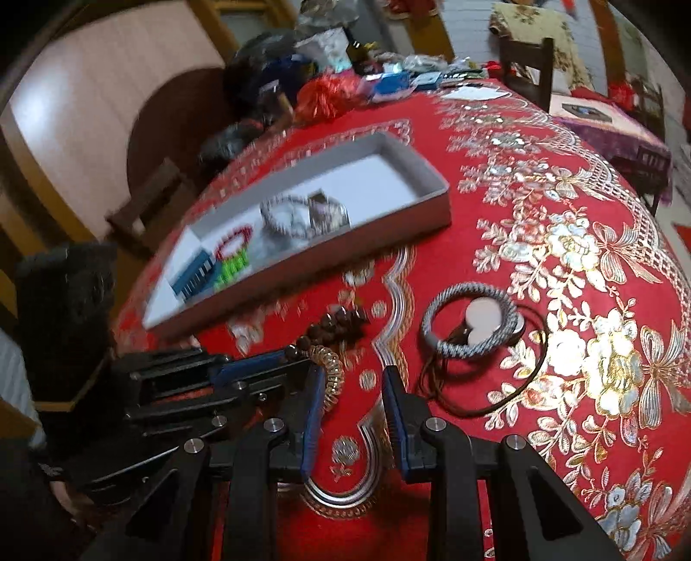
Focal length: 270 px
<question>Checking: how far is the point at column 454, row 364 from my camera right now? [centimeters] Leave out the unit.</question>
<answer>14.1</answer>
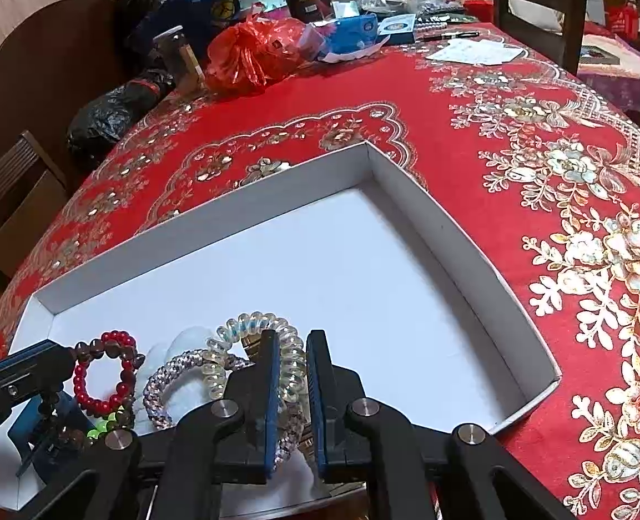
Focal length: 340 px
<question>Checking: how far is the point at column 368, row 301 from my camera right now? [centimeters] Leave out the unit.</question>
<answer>19.1</answer>
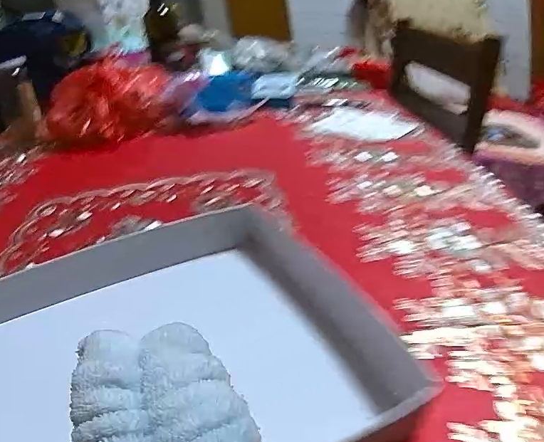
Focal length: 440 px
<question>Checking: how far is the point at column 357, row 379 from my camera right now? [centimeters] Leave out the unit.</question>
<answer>22.8</answer>
